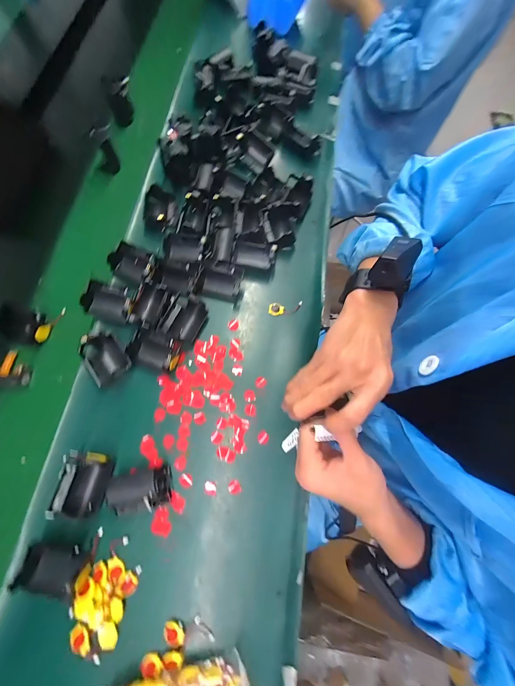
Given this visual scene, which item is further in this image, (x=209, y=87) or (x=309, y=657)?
(x=309, y=657)

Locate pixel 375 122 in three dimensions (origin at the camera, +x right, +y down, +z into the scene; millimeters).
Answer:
(290, -547, 655)

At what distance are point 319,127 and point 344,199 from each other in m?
0.275

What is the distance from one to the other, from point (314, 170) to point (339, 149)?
0.251 meters

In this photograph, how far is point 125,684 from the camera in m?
0.289

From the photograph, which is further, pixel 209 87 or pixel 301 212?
pixel 209 87

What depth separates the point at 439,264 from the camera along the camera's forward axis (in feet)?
1.056

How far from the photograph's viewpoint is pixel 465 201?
286 millimetres

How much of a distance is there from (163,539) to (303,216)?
1.770ft

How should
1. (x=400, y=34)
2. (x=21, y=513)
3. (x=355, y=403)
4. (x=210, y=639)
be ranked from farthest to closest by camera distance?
(x=400, y=34), (x=21, y=513), (x=210, y=639), (x=355, y=403)

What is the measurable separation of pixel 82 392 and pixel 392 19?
2.840 feet

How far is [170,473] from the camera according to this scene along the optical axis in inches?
14.16

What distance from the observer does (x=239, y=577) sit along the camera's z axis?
330 mm

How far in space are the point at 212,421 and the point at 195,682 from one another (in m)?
0.271

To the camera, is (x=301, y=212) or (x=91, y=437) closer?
(x=91, y=437)

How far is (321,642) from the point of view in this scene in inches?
23.67

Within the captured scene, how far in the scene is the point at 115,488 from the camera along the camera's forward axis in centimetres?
32.1

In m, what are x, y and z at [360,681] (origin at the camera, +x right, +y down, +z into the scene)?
(0.240, 0.786, 0.614)

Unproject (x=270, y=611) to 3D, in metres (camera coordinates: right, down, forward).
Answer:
(0.016, 0.325, 0.319)

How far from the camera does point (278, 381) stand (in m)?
0.406

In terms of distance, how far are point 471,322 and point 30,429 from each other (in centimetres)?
64.7

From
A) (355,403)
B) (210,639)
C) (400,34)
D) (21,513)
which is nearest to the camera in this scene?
(355,403)

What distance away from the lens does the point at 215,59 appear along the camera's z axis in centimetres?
56.4
